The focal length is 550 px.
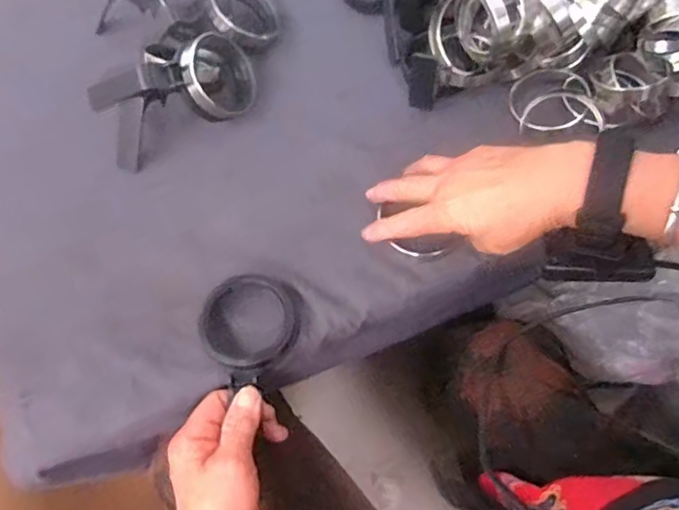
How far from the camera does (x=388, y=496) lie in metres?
0.806

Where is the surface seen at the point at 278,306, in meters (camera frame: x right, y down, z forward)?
(-0.045, 0.038, 0.415)

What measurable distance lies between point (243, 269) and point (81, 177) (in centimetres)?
16.2

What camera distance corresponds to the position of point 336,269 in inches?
17.17

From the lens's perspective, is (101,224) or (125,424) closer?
(125,424)

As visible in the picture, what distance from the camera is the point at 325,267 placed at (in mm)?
437

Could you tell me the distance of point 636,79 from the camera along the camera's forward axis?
0.505m

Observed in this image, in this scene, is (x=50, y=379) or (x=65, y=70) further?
(x=65, y=70)

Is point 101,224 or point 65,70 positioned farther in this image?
point 65,70

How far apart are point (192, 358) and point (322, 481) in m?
0.157

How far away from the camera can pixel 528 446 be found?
18.13 inches

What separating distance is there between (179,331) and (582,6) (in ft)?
1.466

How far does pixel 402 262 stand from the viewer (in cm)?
44.2

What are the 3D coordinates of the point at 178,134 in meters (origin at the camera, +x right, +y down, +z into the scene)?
(-0.141, -0.106, 0.493)

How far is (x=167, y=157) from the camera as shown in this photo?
1.584 feet

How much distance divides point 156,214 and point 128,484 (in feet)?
1.029

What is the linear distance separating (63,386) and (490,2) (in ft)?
1.454

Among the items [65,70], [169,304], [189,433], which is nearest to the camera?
[189,433]

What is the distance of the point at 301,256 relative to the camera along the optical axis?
441 millimetres

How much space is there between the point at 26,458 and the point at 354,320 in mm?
244

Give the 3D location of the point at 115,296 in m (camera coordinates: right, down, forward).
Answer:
(-0.167, 0.031, 0.421)

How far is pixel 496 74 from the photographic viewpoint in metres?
0.515

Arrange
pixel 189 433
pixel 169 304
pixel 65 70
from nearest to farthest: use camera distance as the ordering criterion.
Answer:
pixel 189 433 → pixel 169 304 → pixel 65 70
